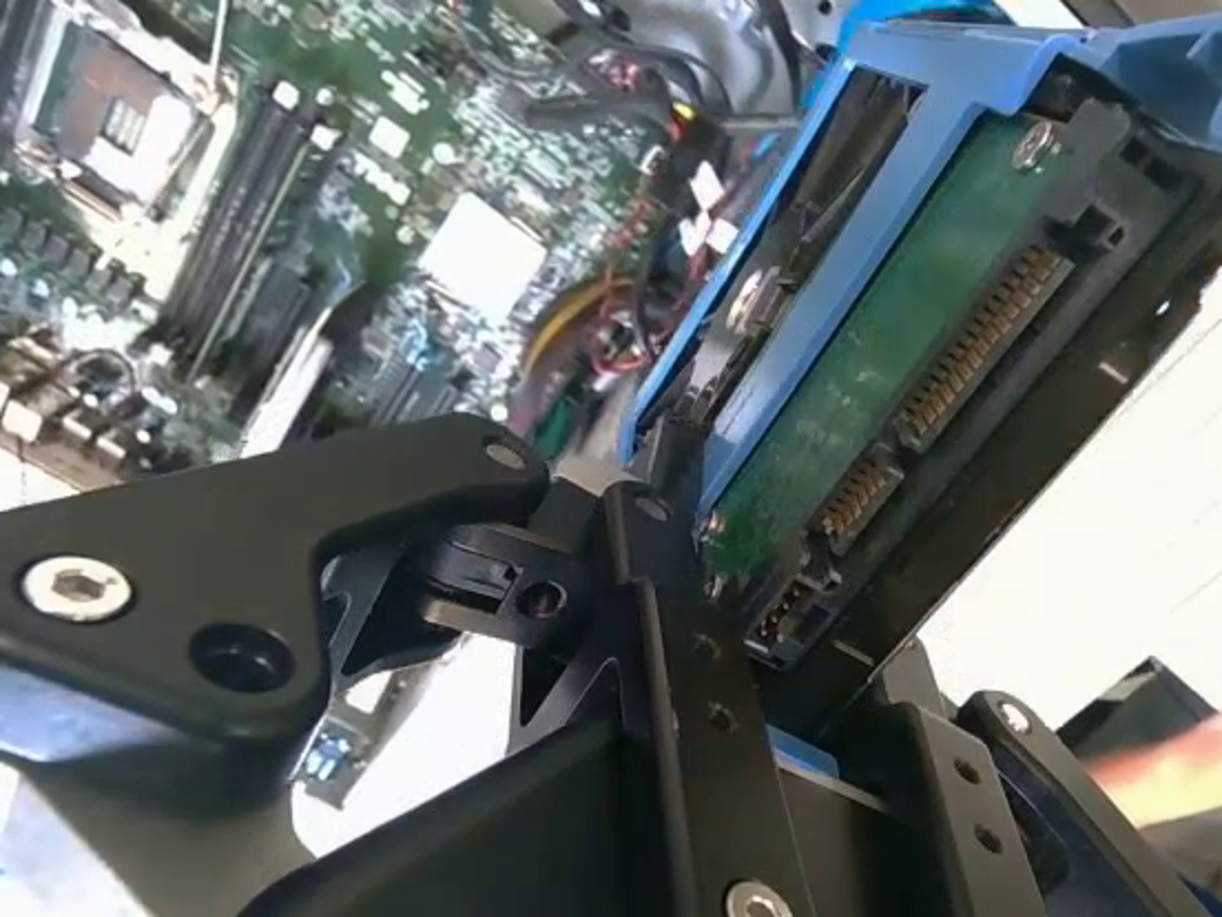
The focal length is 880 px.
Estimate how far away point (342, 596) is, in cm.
9.4
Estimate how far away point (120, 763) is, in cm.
6.3
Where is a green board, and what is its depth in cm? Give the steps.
Position in the image: (941, 264)
Opposite edges: (727, 576), (1010, 164)
Apparent size = √((1010 - 727)² + (576 - 164)²) = 500 px
Real size ≈ 6.1 cm
Distance = focal length × real size / apparent size = 880 × 6.1 / 500 = 10.7 cm
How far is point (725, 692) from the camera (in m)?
0.088
